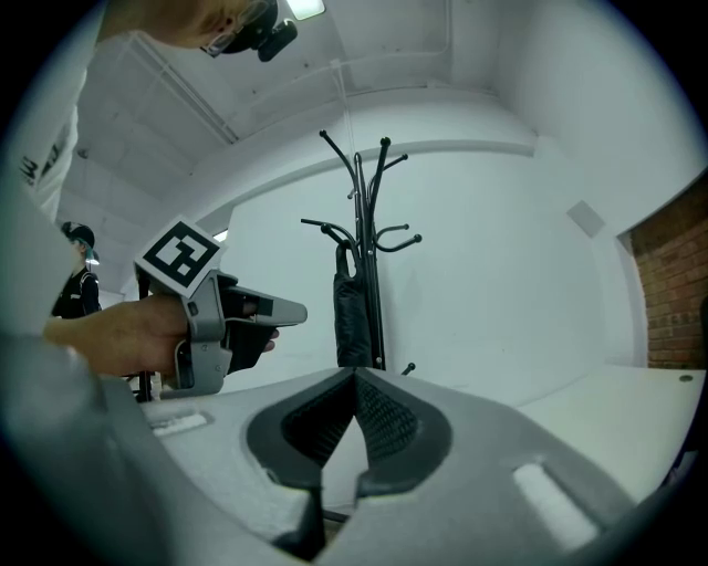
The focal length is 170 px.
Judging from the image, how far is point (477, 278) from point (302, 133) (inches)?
Roughly 72.9 in.
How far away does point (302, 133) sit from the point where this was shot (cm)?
Roughly 124.9 cm.
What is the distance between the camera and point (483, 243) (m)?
Roughly 0.657 m.
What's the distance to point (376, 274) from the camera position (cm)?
Roughly 42.6 cm.
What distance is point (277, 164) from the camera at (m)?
Roughly 1.177 m.
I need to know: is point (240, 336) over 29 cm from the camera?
No.
